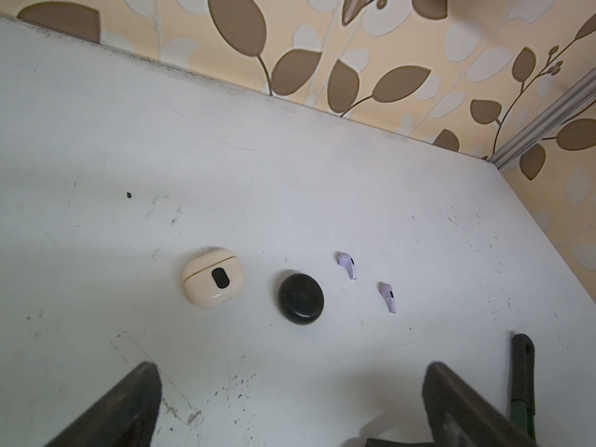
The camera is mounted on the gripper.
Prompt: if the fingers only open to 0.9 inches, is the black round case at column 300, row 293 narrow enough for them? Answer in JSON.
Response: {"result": false}

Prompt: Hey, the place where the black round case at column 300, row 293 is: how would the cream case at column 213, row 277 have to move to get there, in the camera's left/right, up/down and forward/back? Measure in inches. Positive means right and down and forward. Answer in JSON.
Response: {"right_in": 3.1, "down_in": 0.8, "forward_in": 1.3}

